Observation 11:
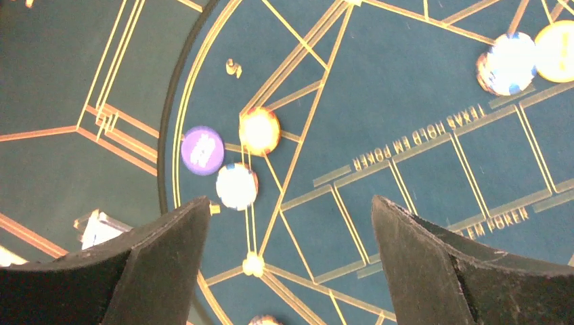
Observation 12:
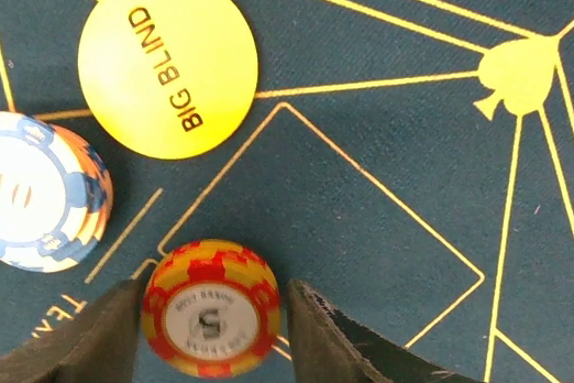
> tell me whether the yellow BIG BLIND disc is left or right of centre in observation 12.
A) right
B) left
B
